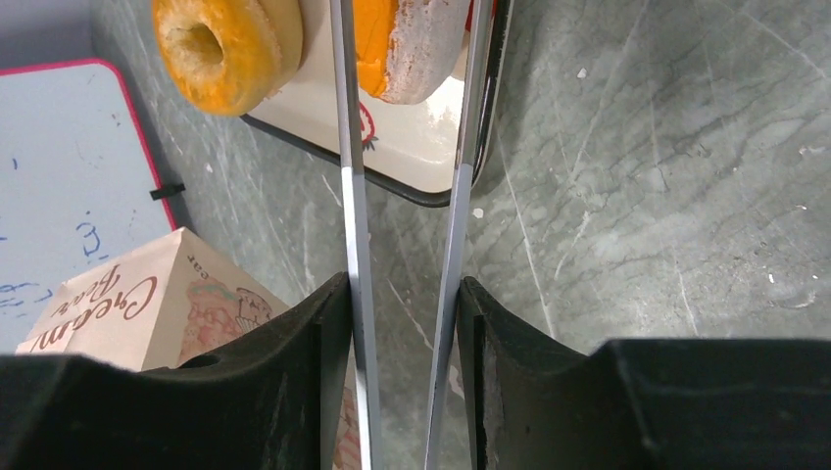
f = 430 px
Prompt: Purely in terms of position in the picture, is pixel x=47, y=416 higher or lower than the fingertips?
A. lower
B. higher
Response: A

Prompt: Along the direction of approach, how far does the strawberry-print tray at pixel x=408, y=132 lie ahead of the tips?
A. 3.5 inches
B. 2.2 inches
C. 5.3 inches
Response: C

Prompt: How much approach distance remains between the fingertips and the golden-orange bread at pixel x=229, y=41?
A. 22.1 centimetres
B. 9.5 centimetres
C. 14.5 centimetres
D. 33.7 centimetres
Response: C

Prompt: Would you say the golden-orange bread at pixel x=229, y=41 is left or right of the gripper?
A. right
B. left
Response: B

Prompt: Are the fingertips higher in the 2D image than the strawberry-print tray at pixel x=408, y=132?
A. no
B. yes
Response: A

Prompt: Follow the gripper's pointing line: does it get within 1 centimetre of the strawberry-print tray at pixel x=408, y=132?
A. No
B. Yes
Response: A

